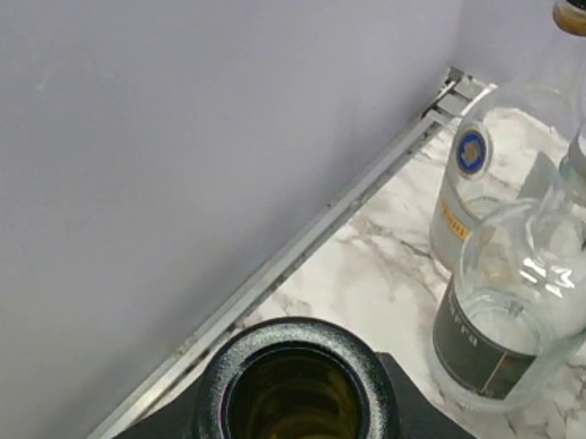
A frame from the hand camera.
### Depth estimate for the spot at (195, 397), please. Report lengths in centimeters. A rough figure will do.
About 11 centimeters

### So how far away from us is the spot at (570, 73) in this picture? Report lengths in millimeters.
About 343 millimeters

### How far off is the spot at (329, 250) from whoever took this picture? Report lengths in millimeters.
About 520 millimeters

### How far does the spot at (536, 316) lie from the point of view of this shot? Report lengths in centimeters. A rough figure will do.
About 33 centimeters

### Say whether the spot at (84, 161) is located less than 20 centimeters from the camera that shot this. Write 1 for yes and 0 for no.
0

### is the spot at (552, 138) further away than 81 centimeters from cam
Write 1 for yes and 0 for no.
0

